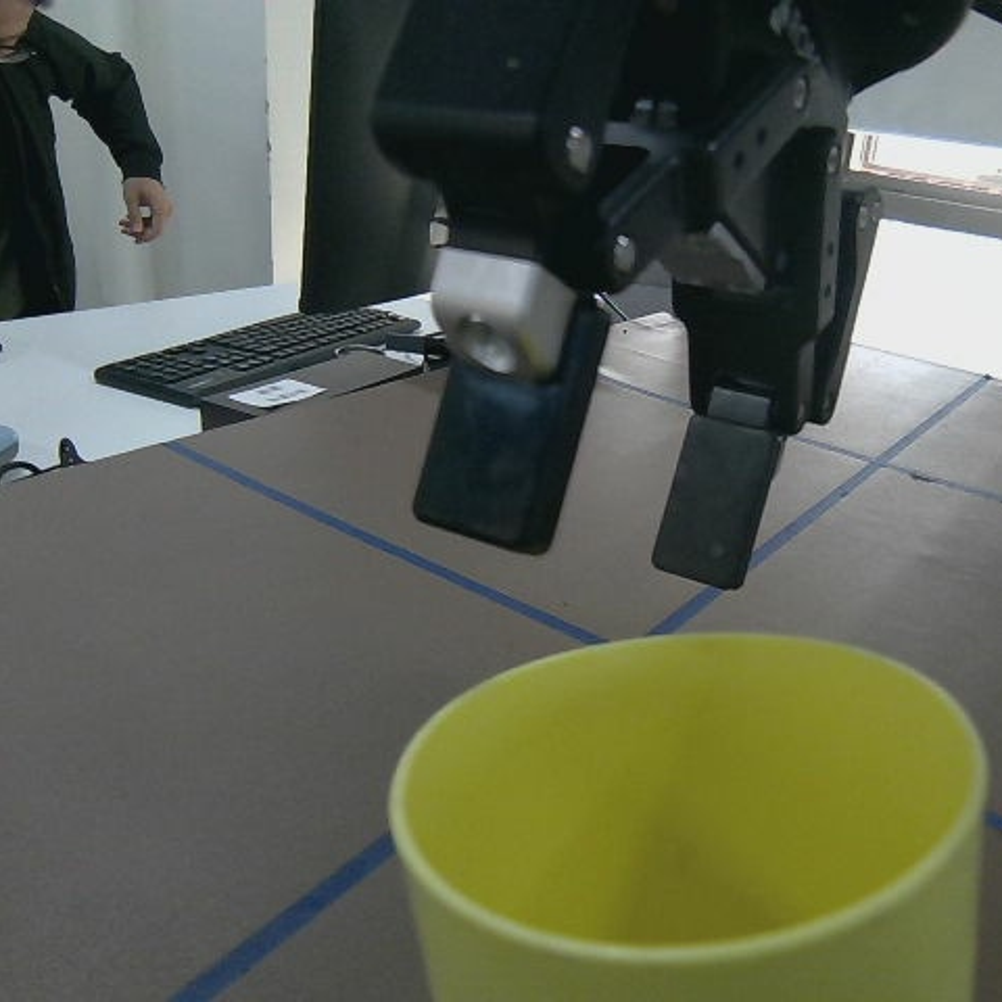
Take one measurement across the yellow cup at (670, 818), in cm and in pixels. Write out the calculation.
Physical size ≈ 7.0 cm
Edges: (391, 818), (980, 818)
Size in the image = 980 - 391 = 589 px
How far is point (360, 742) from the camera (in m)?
0.423
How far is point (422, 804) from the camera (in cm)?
12.5
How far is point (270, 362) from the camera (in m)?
1.108
